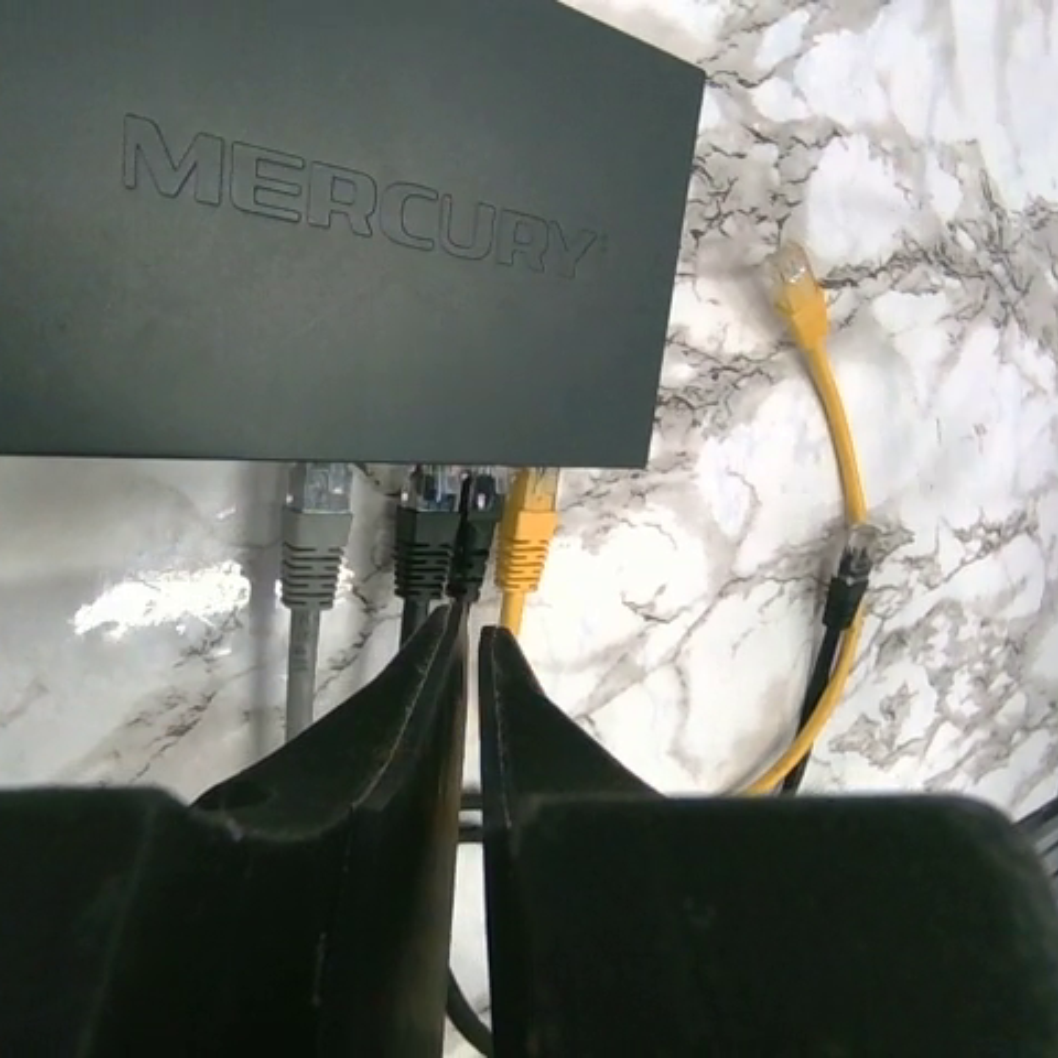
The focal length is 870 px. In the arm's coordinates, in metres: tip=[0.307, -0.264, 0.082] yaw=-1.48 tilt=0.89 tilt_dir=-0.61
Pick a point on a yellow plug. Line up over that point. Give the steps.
Yellow plug: pixel (527, 523)
Going straight down, the gripper lands at: (327, 582)
Error right in the picture ≈ 0.056 m
Error up in the picture ≈ 0.006 m
Picture right, in the arm's axes = (cos(yaw), sin(yaw)) = (cos(-1.48), sin(-1.48)) = (0.091, -0.996)
Picture up, in the arm's axes = (-sin(yaw), cos(yaw)) = (0.996, 0.091)
Move = error right × picture right + error up × picture up = 0.056 × (0.091, -0.996) + 0.006 × (0.996, 0.091) = (0.011, -0.055) m
Goal = tip + move = (0.307, -0.264) + (0.011, -0.055) = (0.318, -0.319) m
Distance to move = √(0.011² + (-0.055)²) = 0.056 m
Lined up before the move (within 0.02 m)? 0.056 ≥ 0.02, so no
